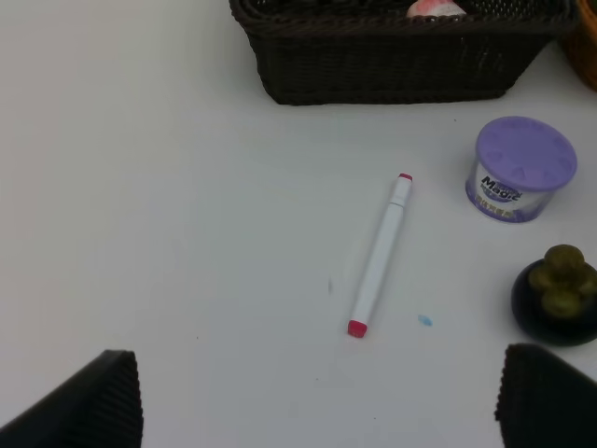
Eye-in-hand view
[request] How far should the end effector advance along its axis to be level with the white marker? [mm]
[reply] 390 mm.
[request] what's the side-to-side gap from the fingers to the white marker
[mm]
[reply] Right: 75 mm.
